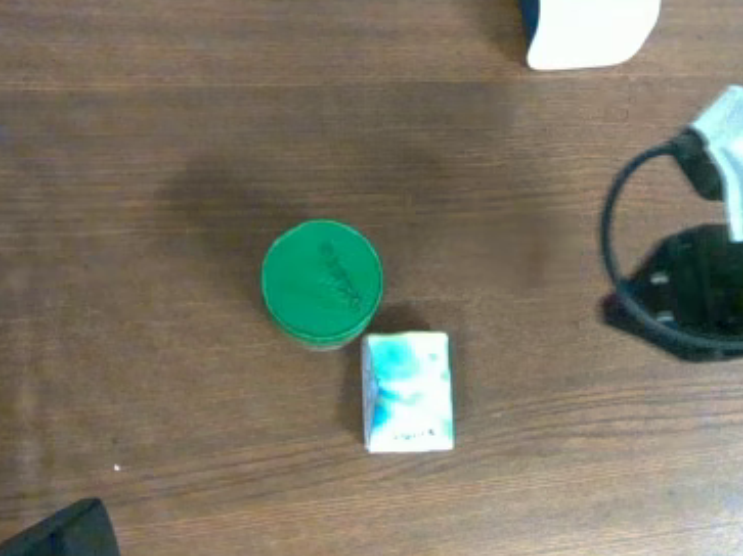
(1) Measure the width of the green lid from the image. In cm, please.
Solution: 6.4 cm
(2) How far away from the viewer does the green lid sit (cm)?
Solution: 36.3 cm
